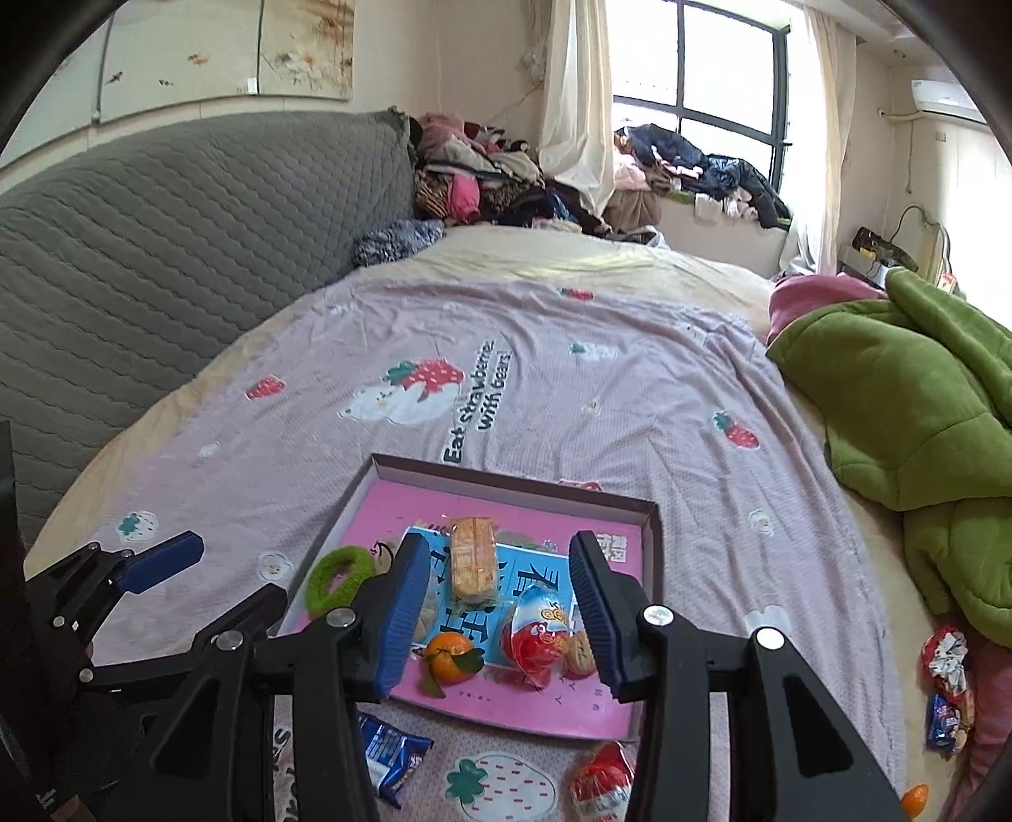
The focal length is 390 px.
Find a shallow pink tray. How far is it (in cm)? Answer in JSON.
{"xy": [506, 484], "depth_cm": 38.0}
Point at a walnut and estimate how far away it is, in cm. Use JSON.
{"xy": [579, 655], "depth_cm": 24.6}
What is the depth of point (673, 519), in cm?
36.8
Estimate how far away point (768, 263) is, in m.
2.031
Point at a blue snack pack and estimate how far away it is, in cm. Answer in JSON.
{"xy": [389, 759], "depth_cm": 18.5}
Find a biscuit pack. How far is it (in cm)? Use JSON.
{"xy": [473, 560], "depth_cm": 30.7}
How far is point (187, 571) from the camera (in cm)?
29.0
